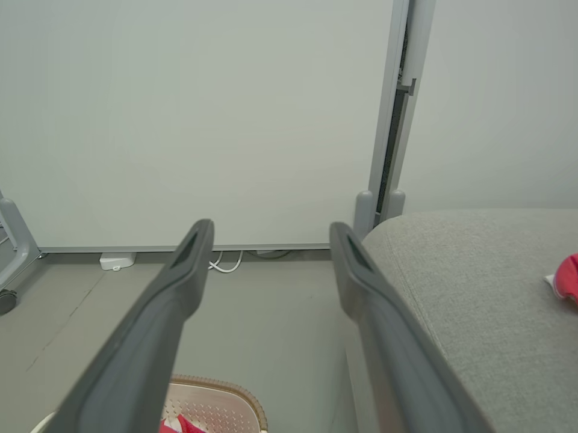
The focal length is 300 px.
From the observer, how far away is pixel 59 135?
650 millimetres

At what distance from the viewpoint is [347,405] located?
0.543 m

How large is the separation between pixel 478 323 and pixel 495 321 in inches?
0.56

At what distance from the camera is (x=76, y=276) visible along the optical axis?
82.6 cm

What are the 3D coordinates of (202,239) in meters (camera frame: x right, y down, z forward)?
(-0.028, 0.007, 0.093)

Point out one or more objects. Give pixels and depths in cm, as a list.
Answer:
- grey seat (493, 313): 27.6 cm
- basket (220, 393): 41.8 cm
- caster (4, 302): 69.6 cm
- grey floor (264, 313): 72.6 cm
- white partition (162, 121): 64.4 cm

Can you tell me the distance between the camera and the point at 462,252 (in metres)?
0.356

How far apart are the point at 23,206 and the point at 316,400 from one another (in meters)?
0.881

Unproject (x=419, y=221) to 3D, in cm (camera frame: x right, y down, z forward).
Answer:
(18.9, 0.7, 43.7)

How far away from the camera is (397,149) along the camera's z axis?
2.304 ft

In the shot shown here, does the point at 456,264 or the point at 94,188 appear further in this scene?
the point at 94,188

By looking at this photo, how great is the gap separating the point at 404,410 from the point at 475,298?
0.292 m

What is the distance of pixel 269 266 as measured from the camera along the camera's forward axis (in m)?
0.875

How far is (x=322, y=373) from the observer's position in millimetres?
598

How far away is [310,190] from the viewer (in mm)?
750

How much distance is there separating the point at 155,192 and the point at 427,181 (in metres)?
0.688

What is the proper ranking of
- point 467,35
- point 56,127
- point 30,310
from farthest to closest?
1. point 30,310
2. point 56,127
3. point 467,35

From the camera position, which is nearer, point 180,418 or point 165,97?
point 180,418
